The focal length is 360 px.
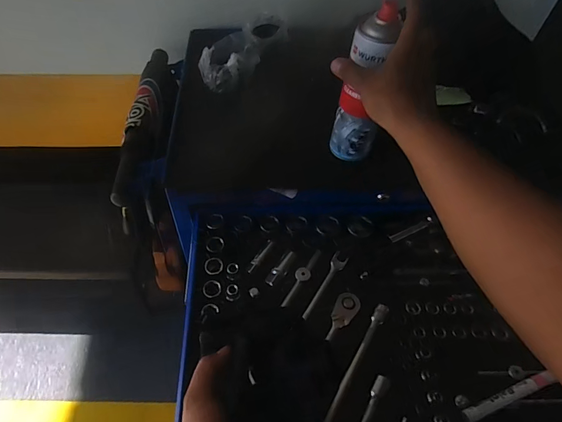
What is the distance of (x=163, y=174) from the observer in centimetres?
55.6

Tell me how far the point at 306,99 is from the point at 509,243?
58.4 centimetres

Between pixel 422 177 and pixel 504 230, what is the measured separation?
0.095m

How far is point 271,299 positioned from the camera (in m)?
0.513

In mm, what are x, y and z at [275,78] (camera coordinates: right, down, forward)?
(-14, -282, 771)

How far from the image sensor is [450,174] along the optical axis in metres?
0.337

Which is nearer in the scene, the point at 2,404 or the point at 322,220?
the point at 322,220

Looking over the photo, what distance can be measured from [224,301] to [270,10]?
580 millimetres

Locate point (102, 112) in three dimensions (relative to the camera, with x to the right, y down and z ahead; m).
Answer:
(-0.554, -0.304, 1.082)

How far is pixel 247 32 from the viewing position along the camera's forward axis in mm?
725

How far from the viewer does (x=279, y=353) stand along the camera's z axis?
1.552ft

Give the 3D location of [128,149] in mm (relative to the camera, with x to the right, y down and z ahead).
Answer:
(-266, -106, 612)

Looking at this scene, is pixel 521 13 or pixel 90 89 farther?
pixel 90 89

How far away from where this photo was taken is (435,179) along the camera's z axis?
0.354 m

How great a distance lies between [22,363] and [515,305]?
1.476m

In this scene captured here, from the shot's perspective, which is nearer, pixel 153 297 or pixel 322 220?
pixel 322 220

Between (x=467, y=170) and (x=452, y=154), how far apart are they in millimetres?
22

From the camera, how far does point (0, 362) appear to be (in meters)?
1.192

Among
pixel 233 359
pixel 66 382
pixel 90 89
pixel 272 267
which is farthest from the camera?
pixel 66 382

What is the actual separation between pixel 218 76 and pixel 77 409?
1163 millimetres

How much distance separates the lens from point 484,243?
1.021ft

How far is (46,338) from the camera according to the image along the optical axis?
1239mm

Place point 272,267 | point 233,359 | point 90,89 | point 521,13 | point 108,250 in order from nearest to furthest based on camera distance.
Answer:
1. point 233,359
2. point 272,267
3. point 521,13
4. point 90,89
5. point 108,250
